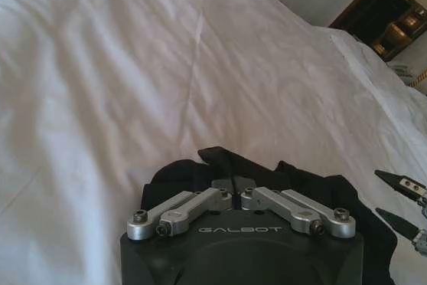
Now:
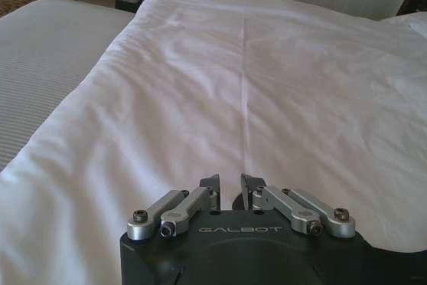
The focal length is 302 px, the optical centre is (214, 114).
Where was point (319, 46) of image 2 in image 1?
[263, 19]
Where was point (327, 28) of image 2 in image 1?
[272, 11]
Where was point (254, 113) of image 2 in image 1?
[204, 43]
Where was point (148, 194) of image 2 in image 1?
[116, 62]
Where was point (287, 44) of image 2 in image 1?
[239, 7]
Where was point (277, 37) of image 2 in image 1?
out of view
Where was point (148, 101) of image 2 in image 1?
[119, 0]
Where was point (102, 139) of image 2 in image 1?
[79, 10]
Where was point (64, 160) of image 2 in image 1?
[45, 13]
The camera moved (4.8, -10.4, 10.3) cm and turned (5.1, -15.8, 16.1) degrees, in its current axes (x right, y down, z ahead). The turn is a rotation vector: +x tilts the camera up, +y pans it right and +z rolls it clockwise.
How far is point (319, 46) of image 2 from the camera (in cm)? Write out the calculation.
In image 1: (263, 19)
Lens distortion: small
With the camera's turn undone = (263, 19) rotated by (-5.1, 15.8, -16.1) degrees = (324, 20)
Shift in y = 20 - 46 = -26 px
Pixels from centre = 20 - 114 = -94 px
Depth = (focal length · move down - pixels from centre · move ahead) / shift = (302 · (-10.4) - (-94) · 10.3) / (-26) = (-3140.8 - (-968.2)) / (-26) = -2172.6 / (-26) = 83.6 cm
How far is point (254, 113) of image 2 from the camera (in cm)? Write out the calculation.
In image 1: (204, 43)
Lens distortion: small
With the camera's turn undone = (204, 43) rotated by (-5.1, 15.8, -16.1) degrees = (271, 63)
Shift in y = 63 - 113 = -50 px
Pixels from centre = 63 - 114 = -51 px
Depth = (focal length · move down - pixels from centre · move ahead) / shift = (302 · (-10.4) - (-51) · 10.3) / (-50) = (-3140.8 - (-525.3)) / (-50) = -2615.5 / (-50) = 52.3 cm
